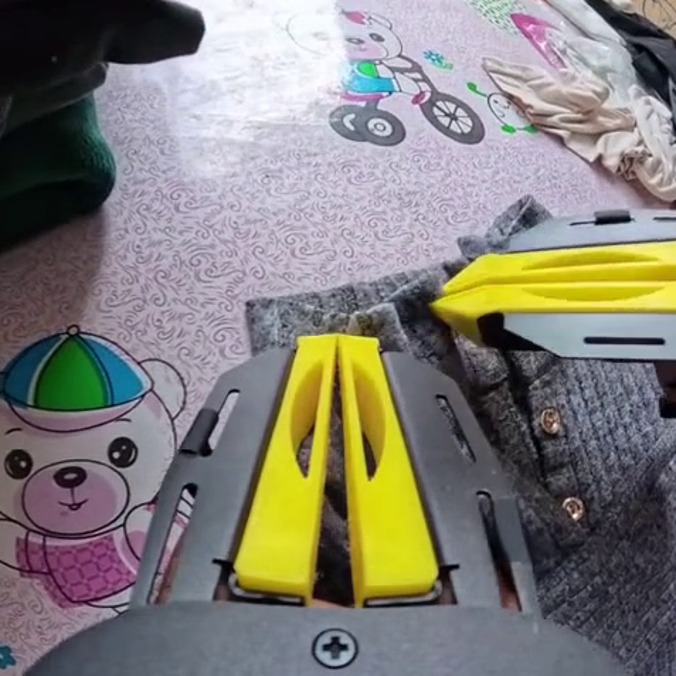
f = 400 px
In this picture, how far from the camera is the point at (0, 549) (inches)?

4.9

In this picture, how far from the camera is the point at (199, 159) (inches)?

8.1

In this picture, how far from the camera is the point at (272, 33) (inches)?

9.9

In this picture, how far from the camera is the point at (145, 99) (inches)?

8.1

